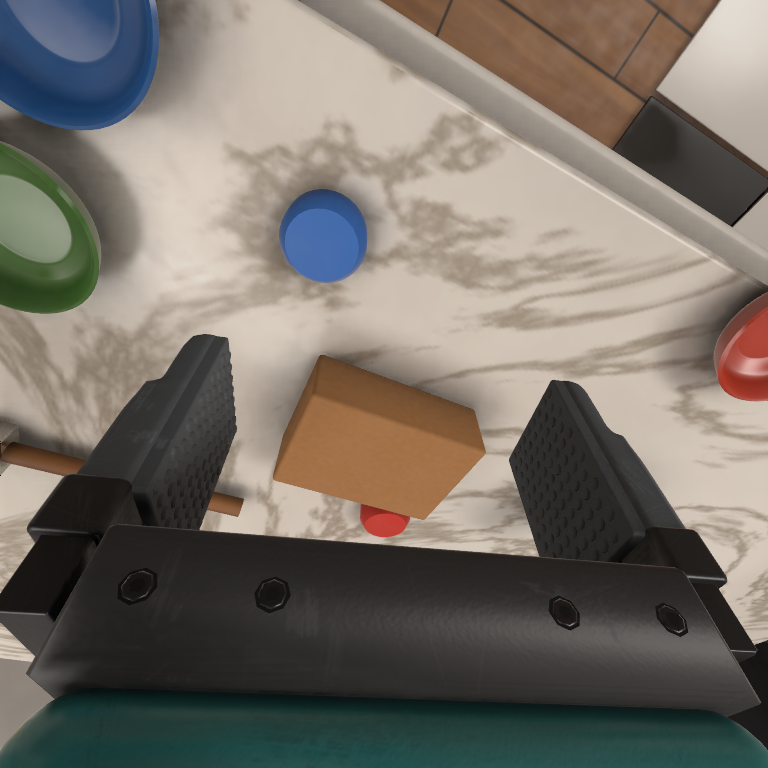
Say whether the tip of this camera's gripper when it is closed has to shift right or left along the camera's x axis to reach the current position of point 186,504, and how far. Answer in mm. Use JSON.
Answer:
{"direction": "left", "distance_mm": 46}

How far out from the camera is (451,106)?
215 mm

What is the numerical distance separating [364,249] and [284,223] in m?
0.05

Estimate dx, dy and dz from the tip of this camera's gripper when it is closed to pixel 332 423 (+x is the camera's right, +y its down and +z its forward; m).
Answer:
(-0.037, 0.021, 0.157)

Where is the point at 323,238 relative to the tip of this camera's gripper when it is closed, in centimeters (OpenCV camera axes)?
(-3.5, -9.0, 10.4)

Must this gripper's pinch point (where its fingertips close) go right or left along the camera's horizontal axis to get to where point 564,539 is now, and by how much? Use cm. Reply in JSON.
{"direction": "right", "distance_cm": 4.6}

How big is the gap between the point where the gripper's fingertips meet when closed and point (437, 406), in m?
0.20

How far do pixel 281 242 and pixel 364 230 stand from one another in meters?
0.05

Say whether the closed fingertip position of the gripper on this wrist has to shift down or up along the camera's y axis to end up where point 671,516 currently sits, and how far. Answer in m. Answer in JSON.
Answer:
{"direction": "down", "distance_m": 0.022}

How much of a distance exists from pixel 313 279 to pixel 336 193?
0.05m

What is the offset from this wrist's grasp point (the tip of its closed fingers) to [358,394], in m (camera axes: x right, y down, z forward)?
(-0.019, 0.001, 0.162)

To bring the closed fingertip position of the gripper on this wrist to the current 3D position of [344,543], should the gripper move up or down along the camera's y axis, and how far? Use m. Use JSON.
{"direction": "down", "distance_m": 0.018}

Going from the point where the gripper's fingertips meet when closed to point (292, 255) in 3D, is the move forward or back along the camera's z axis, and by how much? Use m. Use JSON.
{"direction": "forward", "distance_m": 0.110}

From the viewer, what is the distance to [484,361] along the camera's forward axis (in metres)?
0.32

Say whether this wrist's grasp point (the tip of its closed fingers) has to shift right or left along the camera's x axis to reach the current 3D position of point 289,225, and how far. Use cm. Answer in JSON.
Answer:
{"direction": "left", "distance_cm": 5.4}

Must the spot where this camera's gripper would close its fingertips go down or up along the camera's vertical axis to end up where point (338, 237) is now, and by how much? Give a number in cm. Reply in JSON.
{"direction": "up", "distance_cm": 9.1}

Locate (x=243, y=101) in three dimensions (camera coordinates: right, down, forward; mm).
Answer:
(-73, -146, 212)

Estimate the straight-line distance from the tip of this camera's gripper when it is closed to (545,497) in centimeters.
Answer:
5.4

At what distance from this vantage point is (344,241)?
9.31 inches

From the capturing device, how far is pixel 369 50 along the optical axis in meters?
0.20
